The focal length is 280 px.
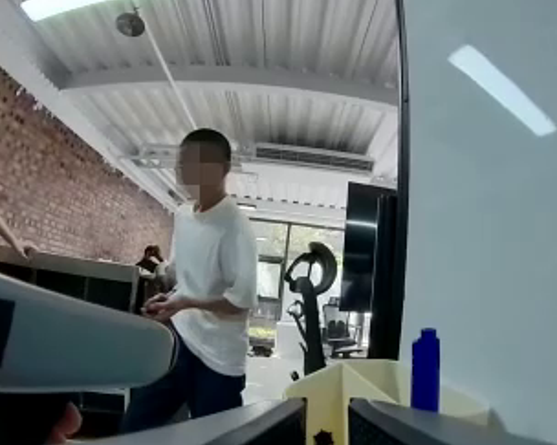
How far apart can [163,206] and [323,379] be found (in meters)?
5.173

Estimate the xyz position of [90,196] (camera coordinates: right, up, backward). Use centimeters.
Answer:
(-228.8, 36.2, -319.1)

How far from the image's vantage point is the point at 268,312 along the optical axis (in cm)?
414.7

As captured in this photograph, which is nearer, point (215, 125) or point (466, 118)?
point (466, 118)

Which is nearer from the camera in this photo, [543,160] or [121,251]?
[543,160]

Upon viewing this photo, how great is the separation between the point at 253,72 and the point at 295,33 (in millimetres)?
515

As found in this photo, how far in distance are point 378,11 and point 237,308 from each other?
206.6 cm

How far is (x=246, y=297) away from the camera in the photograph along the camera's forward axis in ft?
2.778

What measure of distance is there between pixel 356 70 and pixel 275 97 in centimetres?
85.9

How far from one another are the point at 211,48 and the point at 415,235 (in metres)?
2.578

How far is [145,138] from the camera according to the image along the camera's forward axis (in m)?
3.752

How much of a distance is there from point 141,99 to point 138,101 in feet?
0.260

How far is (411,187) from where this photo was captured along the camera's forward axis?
0.814 ft

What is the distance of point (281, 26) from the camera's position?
1.931 m

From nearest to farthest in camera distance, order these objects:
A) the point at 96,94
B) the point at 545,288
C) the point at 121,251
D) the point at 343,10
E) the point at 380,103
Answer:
the point at 545,288 < the point at 343,10 < the point at 380,103 < the point at 96,94 < the point at 121,251

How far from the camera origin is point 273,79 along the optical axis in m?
2.324

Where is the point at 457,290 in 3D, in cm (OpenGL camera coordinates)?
(12.1, -4.4, -15.9)

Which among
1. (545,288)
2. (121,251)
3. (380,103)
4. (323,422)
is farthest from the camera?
(121,251)

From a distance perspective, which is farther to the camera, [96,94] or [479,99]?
[96,94]

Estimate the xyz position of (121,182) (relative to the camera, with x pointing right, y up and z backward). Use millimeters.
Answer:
(-2208, 603, -3806)

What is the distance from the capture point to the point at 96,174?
3.259m

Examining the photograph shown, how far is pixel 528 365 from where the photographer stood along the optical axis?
90mm

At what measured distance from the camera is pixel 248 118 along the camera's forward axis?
3.124 metres
